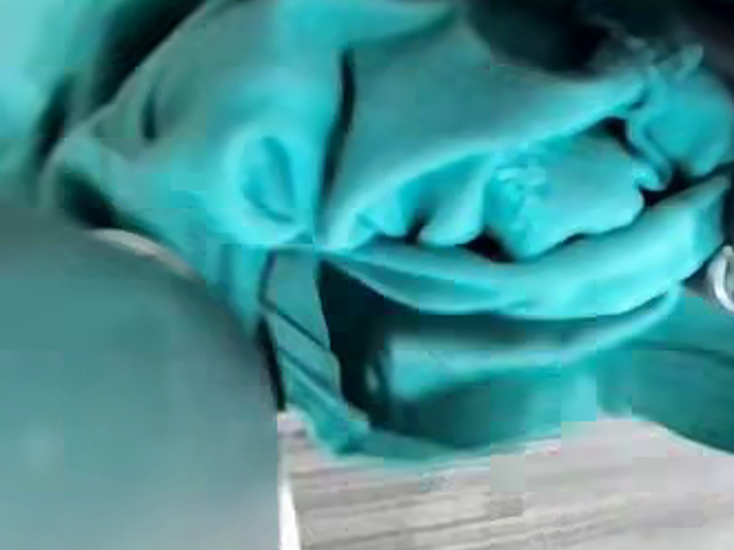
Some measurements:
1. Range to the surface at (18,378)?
3.3 in.
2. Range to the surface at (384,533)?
24.0 in.
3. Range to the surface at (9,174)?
6.1 in.
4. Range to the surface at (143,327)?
3.9 in.
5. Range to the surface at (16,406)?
3.3 in.
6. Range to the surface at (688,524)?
26.0 in.
